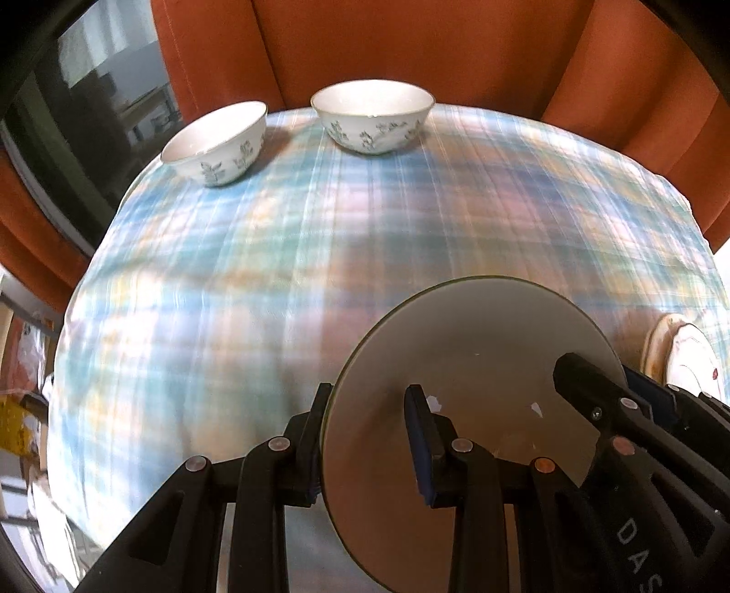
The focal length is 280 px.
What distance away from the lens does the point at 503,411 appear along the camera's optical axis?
0.116 m

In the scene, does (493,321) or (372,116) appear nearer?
(493,321)

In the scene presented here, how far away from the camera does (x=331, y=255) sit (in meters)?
0.212

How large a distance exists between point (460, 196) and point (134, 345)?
331mm

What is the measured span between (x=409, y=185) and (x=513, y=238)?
0.110m

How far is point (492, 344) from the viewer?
0.363 ft

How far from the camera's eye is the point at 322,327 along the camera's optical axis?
18.7 cm

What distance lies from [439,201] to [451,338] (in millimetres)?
176

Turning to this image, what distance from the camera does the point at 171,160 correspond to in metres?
0.205

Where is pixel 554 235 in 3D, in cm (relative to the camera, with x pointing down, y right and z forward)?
(-8.1, 18.3, 22.3)

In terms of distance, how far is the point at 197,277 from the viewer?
0.207 meters

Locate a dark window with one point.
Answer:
(78,128)

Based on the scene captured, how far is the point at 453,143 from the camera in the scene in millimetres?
287

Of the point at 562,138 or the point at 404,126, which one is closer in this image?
the point at 404,126

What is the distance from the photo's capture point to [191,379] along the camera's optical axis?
17.1 centimetres

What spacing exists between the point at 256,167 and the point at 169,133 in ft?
6.409

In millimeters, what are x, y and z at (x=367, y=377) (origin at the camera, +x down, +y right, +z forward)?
(20, 0, 94)

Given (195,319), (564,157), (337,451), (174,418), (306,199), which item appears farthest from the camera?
(564,157)
